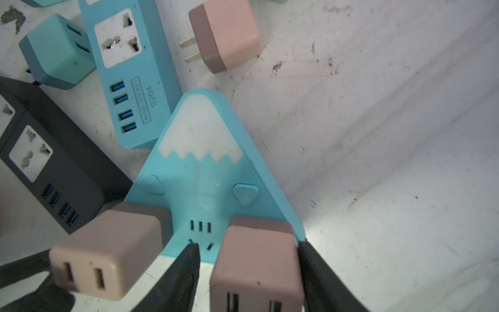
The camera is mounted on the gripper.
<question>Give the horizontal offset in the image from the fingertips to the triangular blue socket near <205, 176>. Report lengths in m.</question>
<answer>0.025 meters to the left</answer>
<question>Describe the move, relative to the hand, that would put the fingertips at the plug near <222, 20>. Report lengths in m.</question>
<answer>0.015 meters to the left / 0.109 meters up / 0.092 meters forward</answer>
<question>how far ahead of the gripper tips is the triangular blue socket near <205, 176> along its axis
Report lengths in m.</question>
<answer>0.034 meters</answer>
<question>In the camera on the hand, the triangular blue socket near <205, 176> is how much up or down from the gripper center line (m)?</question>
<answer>0.022 meters up</answer>
